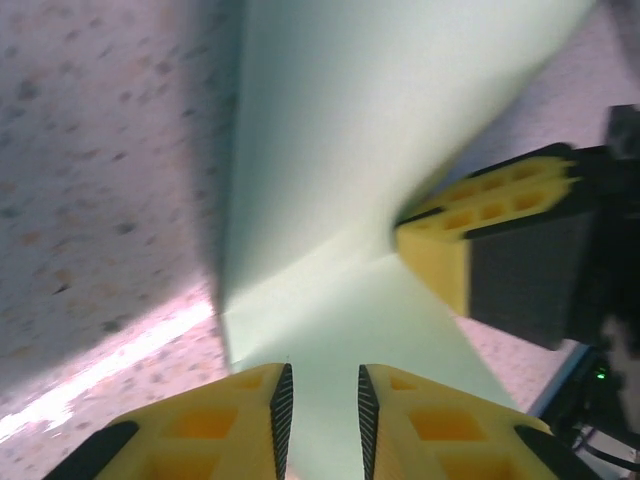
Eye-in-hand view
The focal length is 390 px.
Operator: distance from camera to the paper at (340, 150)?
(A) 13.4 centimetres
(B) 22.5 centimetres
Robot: (A)
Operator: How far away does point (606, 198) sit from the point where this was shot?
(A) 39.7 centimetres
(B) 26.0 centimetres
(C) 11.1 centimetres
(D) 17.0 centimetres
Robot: (C)
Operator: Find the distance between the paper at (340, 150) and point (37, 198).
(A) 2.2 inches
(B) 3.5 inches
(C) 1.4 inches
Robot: (B)
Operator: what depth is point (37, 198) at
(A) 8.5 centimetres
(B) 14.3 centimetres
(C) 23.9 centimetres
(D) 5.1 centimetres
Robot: (A)
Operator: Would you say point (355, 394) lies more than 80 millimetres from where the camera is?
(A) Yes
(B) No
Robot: (A)
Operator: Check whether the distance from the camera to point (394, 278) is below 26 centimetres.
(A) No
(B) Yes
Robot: (B)
